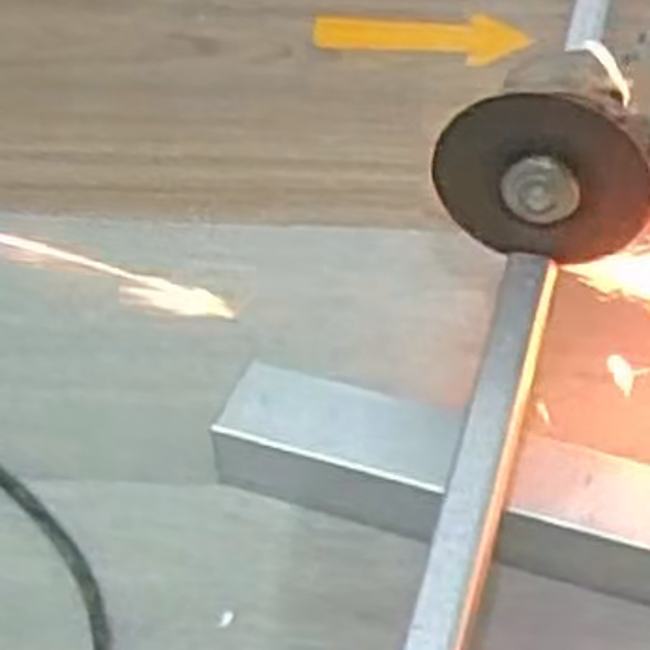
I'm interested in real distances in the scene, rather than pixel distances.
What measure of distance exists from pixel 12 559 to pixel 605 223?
10.43 inches

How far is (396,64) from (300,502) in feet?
0.98

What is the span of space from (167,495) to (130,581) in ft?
0.14

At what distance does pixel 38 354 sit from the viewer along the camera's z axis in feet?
1.95

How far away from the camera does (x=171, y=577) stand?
0.52m

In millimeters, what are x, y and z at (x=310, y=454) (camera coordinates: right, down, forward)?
(-5, 50, 514)

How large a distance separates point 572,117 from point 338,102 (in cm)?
24.7

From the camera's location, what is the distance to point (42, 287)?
24.22 inches

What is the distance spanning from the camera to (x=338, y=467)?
0.51 metres

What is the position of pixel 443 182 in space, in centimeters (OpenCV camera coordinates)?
(4.6, -5.5, 50.6)

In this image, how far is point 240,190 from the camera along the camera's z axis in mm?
664

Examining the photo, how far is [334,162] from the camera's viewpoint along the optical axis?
0.68 meters

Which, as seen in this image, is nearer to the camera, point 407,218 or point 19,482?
point 19,482

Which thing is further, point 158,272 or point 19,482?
point 158,272

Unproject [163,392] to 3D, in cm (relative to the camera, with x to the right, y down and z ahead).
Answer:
(-7.0, 2.9, 58.0)

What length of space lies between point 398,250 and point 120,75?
0.20 meters

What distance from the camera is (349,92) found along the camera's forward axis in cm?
71.8

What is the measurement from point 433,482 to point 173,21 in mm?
368

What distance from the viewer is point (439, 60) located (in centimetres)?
74.0

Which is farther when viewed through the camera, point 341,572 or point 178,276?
point 178,276

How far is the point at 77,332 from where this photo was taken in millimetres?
601
